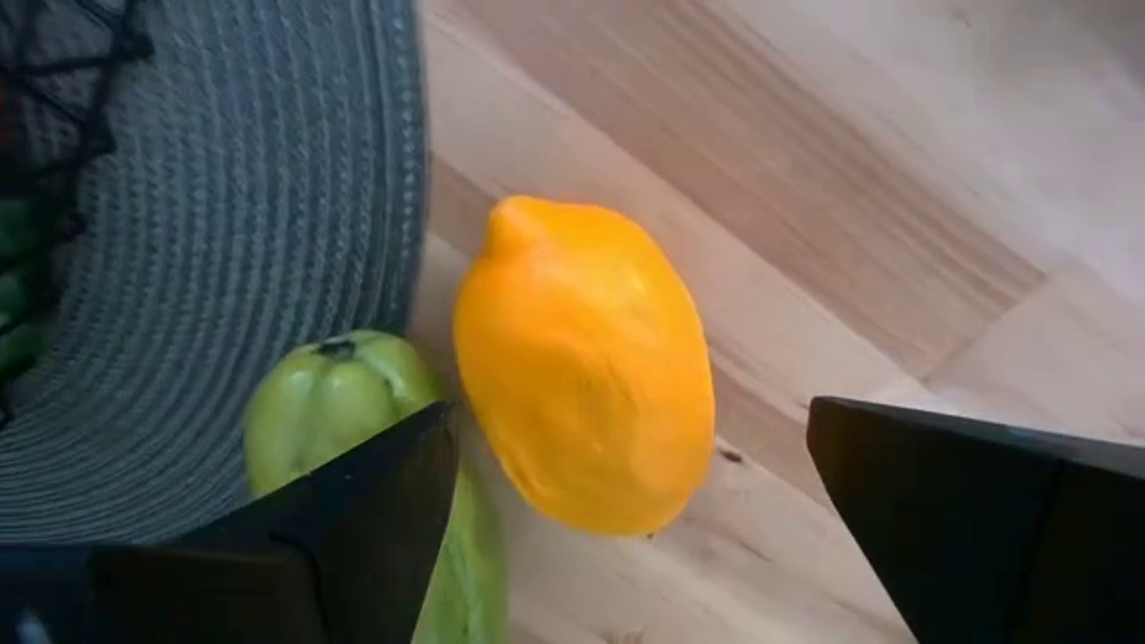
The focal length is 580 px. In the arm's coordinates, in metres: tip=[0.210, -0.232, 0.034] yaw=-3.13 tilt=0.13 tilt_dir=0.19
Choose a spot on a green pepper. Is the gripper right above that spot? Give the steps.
Green pepper: pixel (331, 403)
Spot straight below the gripper: (636, 417)
Gap right in the image ≈ -0.059 m
Gap up in the image ≈ 0.001 m
Image right, in the arm's axes = (cos(yaw), sin(yaw)) = (cos(-3.13), sin(-3.13)) = (-1.000, -0.012)
Image up, in the arm's axes = (-sin(yaw), cos(yaw)) = (0.012, -1.000)
Move = gap right × image right + gap up × image up = -0.059 × (-1.000, -0.012) + 0.001 × (0.012, -1.000) = (0.059, 0.000) m
Target = tip + move = (0.210, -0.232) + (0.059, 0.000) = (0.269, -0.232) m
Distance to move = √(0.059² + 0.000²) = 0.059 m
Lined up (within 0.02 m)? 0.059 ≥ 0.02, so no
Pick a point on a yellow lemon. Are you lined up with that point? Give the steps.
Yellow lemon: pixel (582, 365)
Spot straight below the gripper: (636, 417)
Gap right in the image ≈ -0.010 m
Gap up in the image ≈ 0.010 m
Image right, in the arm's axes = (cos(yaw), sin(yaw)) = (cos(-3.13), sin(-3.13)) = (-1.000, -0.012)
Image up, in the arm's axes = (-sin(yaw), cos(yaw)) = (0.012, -1.000)
Move = gap right × image right + gap up × image up = -0.010 × (-1.000, -0.012) + 0.010 × (0.012, -1.000) = (0.010, -0.010) m
Target = tip + move = (0.210, -0.232) + (0.010, -0.010) = (0.220, -0.242) m
Distance to move = √(0.010² + (-0.010)²) = 0.014 m
Lined up (within 0.02 m)? 0.014 < 0.02, so yes
